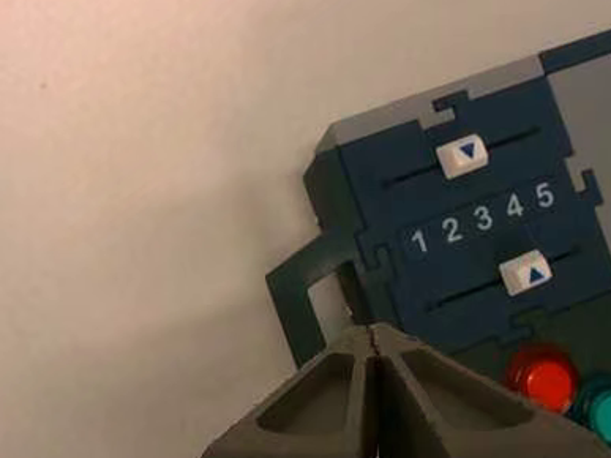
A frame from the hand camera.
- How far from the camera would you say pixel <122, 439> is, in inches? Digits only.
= 14.3
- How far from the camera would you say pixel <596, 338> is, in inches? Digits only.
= 11.6
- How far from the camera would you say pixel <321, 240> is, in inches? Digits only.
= 11.3
